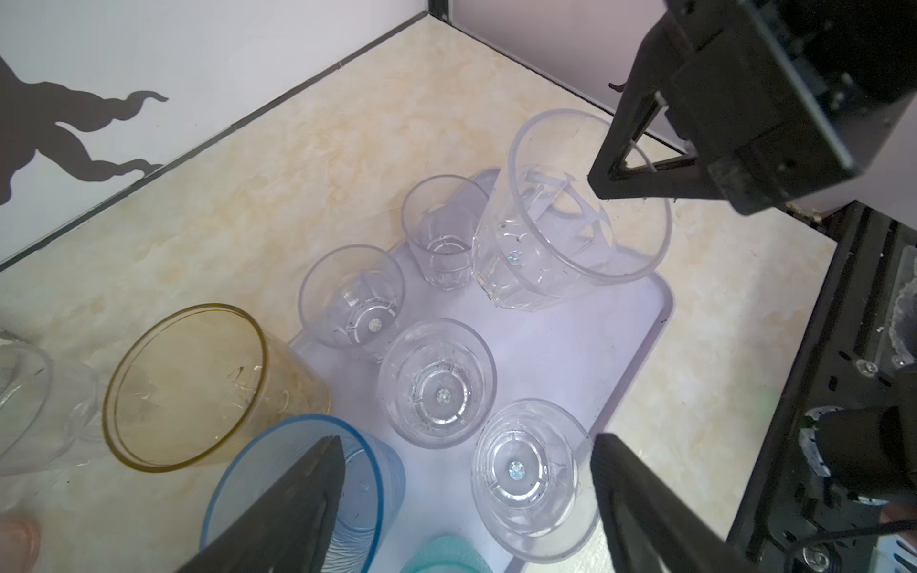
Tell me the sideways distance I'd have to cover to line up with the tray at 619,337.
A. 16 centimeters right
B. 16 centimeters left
A
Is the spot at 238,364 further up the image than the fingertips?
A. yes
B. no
A
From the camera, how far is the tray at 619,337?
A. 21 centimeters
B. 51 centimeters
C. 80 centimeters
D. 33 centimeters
D
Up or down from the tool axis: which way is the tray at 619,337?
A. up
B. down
B
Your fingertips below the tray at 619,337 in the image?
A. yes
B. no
A
